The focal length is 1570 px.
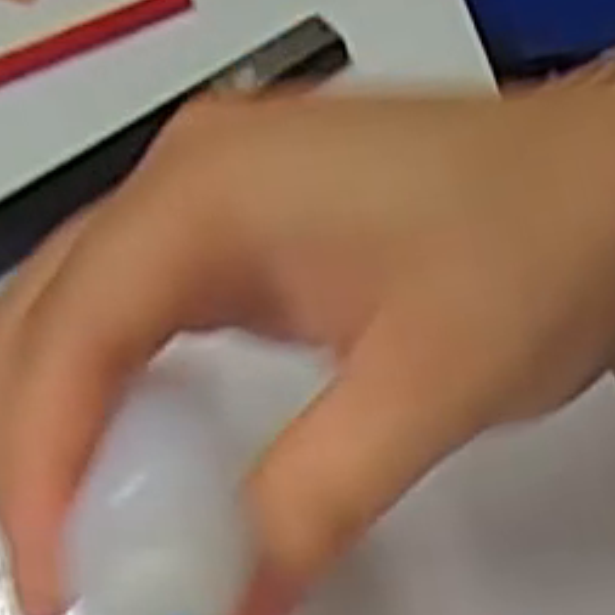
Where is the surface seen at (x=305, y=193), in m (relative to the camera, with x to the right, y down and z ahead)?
(0.000, -0.016, 0.222)

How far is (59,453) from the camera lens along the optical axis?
0.676 ft

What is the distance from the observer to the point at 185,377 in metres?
0.243

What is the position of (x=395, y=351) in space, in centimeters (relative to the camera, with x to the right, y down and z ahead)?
(1.2, 0.6, 22.1)

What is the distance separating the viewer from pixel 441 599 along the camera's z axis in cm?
31.0

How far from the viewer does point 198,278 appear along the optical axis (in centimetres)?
21.9

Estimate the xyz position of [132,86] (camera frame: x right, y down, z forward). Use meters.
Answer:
(-0.044, -0.056, 0.402)

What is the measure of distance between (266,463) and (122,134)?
0.175 metres

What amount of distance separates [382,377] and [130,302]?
37 mm

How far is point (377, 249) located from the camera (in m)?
0.221

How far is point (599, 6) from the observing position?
90.8 cm

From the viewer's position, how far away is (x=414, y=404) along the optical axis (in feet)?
0.724

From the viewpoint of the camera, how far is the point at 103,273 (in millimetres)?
216

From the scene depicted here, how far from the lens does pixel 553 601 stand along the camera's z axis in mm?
311
